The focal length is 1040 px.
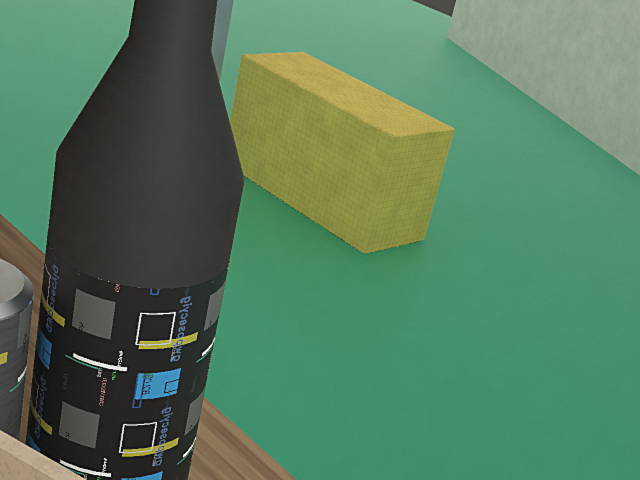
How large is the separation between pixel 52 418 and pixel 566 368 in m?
2.164

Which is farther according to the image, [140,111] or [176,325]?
[176,325]

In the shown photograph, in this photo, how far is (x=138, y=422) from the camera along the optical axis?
0.431 meters

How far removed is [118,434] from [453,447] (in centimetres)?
172.1

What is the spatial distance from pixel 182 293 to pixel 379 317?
6.928 ft

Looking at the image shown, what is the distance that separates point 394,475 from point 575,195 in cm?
188.8

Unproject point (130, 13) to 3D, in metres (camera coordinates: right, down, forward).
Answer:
(-0.827, -0.988, 4.518)

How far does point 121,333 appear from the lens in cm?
41.0

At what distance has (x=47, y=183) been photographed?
9.177 ft

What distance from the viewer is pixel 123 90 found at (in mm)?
387

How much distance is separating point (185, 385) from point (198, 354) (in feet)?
0.048

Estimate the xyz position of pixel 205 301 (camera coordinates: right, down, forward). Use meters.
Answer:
(-0.047, 0.025, 0.423)

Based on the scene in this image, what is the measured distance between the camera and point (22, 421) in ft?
1.810

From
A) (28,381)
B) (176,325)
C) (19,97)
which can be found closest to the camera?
(176,325)

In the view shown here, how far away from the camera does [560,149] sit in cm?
403.1

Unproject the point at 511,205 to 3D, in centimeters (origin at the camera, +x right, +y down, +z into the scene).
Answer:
(62.4, -11.2, 337.3)

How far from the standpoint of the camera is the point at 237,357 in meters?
2.216

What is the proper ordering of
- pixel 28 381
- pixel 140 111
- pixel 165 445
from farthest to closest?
pixel 28 381
pixel 165 445
pixel 140 111

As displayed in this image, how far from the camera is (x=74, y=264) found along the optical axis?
0.404m

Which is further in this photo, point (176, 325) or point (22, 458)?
point (176, 325)

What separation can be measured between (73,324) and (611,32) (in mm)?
4016

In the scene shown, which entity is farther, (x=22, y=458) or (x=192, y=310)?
(x=192, y=310)

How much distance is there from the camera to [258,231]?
2.800 metres
